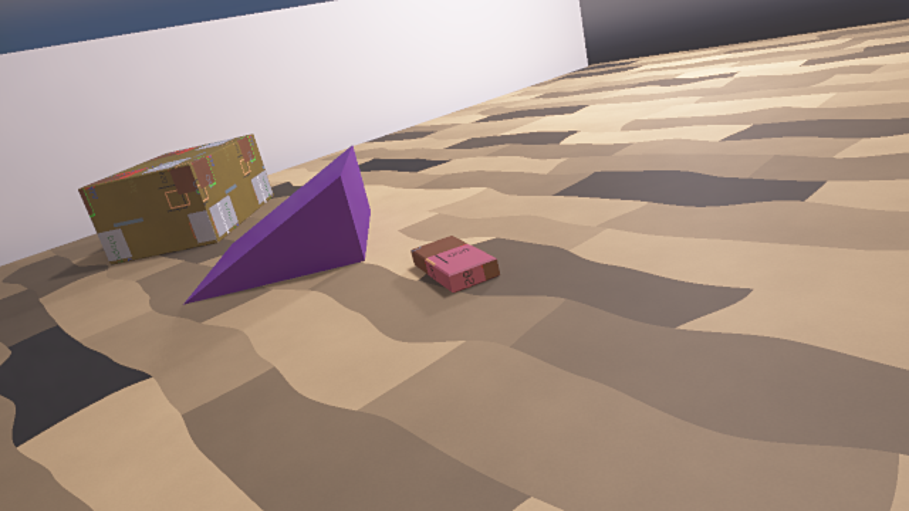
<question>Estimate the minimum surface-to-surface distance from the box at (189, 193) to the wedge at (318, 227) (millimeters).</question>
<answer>~19 millimeters</answer>
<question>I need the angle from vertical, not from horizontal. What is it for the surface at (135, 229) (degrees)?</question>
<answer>~0°</answer>
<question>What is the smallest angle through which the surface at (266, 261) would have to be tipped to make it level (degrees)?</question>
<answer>~90°</answer>
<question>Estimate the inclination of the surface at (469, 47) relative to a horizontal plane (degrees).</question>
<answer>~90°</answer>
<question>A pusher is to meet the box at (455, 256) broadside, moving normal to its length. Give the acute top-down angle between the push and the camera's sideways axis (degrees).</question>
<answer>~19°</answer>
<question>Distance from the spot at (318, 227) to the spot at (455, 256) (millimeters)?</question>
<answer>~91 millimeters</answer>
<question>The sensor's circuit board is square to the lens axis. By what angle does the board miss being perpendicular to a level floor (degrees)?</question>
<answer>~19°</answer>
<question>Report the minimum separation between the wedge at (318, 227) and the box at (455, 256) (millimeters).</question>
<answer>~40 millimeters</answer>
